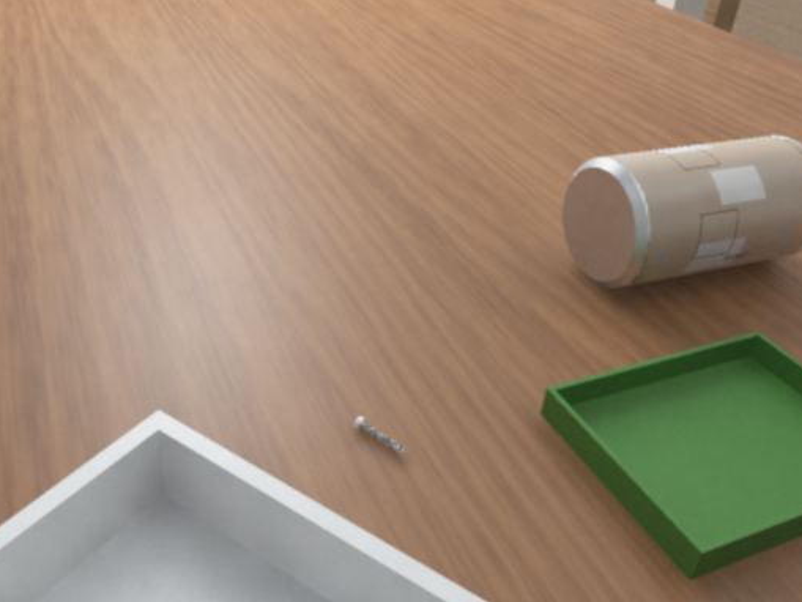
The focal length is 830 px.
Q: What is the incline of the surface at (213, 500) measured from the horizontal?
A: 90°
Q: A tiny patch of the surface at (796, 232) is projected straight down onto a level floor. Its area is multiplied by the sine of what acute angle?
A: 3°
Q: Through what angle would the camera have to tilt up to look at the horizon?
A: 34°
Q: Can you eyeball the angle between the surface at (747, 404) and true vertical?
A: 90°
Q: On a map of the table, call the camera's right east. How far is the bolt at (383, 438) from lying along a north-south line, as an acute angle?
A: 54°
